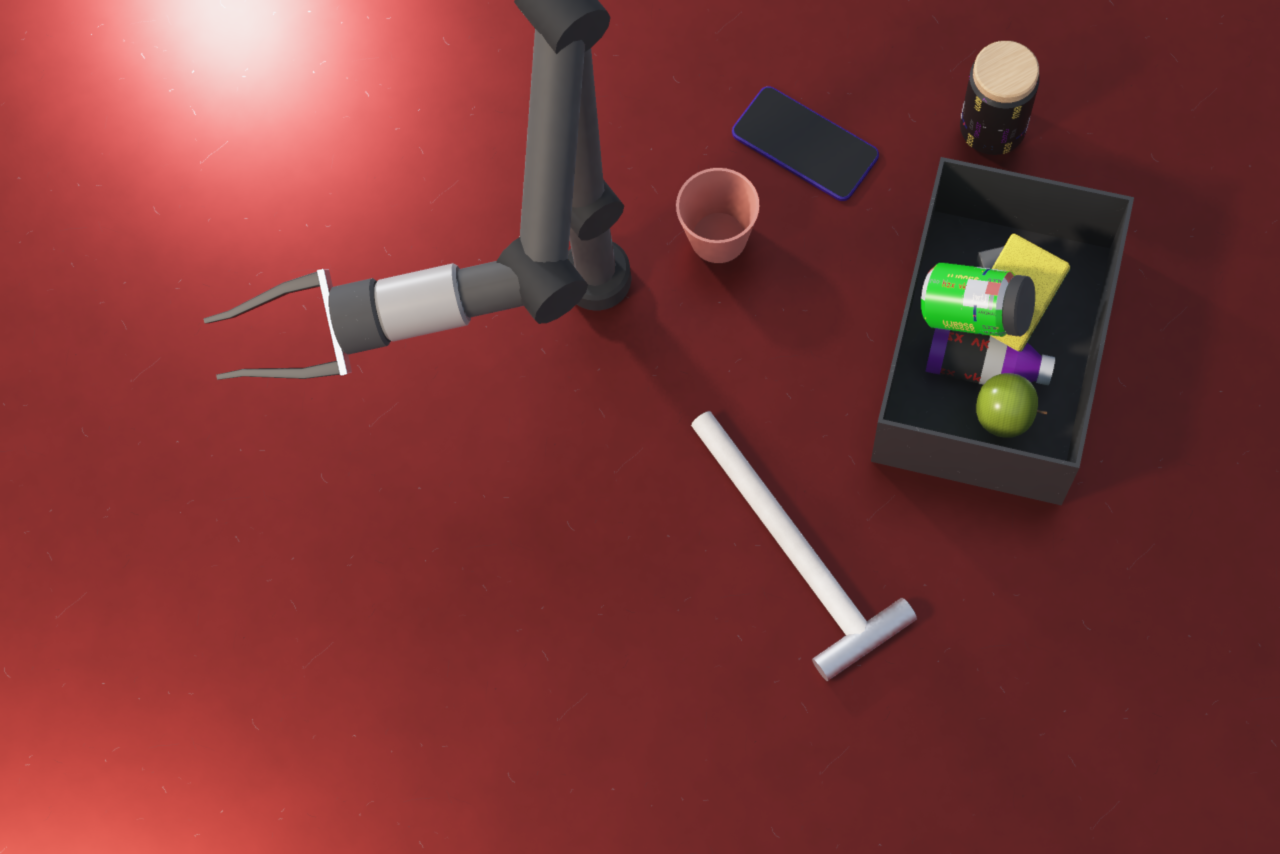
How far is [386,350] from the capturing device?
218.7 centimetres

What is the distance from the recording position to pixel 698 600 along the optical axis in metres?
2.076

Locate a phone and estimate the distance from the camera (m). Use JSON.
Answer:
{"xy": [805, 143], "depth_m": 2.237}

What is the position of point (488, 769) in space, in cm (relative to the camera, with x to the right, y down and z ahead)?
(-15.1, 34.2, 202.8)

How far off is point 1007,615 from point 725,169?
55.0cm

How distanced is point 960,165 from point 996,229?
0.127 metres

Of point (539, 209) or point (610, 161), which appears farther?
point (610, 161)

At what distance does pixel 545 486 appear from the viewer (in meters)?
2.126

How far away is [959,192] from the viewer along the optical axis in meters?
2.152

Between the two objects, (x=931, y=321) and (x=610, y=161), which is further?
(x=610, y=161)

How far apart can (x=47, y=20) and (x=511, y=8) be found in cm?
53.8

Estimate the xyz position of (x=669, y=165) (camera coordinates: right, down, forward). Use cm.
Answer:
(3.3, -28.9, 224.6)

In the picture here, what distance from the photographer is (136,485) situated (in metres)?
2.149

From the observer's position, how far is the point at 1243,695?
2.015m

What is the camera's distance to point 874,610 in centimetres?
206.3

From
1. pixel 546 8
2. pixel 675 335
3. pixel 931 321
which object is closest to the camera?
pixel 546 8

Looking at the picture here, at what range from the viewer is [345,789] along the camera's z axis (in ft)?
6.654

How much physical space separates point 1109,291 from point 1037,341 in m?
0.119

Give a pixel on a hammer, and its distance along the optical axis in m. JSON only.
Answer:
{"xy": [806, 560], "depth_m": 2.058}
